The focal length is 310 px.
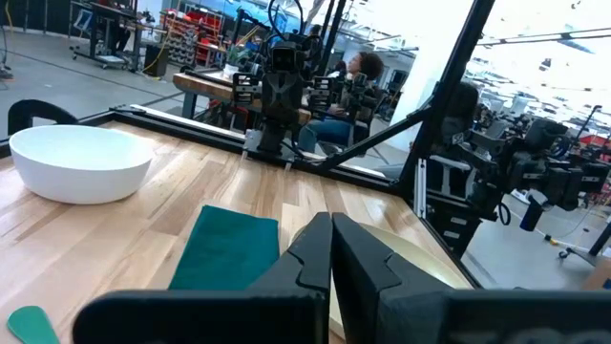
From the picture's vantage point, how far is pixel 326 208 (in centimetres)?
60.7

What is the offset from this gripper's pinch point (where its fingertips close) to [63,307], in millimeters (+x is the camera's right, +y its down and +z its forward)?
(-217, 93, 150)

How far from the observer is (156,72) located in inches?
194.21

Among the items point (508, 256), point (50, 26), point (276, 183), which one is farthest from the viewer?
point (50, 26)

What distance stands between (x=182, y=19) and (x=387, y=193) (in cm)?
489.4

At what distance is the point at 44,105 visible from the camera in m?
0.54

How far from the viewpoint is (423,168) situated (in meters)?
0.78

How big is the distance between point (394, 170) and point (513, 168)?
0.974 feet

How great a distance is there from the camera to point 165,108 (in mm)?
3861

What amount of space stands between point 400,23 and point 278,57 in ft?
14.81

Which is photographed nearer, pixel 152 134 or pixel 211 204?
pixel 211 204

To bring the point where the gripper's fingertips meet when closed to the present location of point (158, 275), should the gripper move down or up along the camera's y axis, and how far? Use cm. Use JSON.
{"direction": "down", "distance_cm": 8.7}

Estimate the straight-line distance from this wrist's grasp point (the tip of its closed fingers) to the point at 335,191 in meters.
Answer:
0.60

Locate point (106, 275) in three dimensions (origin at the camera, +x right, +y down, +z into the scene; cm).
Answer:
(-19.9, 10.0, 30.2)

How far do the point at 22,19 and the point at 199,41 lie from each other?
9.232ft

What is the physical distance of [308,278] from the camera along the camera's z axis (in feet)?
0.20

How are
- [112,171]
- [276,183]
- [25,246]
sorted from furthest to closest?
[276,183] → [112,171] → [25,246]

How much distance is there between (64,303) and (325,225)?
0.948ft

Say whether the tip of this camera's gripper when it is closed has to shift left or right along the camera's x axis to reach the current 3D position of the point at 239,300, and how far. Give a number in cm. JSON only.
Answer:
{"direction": "left", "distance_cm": 1.8}

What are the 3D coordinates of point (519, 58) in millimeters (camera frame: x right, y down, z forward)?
(2998, -1639, 4323)

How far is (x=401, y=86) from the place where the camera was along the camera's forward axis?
4670 mm

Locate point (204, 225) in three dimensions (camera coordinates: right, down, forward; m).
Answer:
(-0.138, 0.067, 0.414)

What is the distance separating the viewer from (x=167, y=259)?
348 millimetres

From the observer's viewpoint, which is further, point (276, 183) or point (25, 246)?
point (276, 183)

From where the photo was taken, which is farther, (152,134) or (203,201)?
(152,134)

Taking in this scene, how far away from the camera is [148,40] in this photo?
4.85 meters

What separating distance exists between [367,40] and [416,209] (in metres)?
4.39
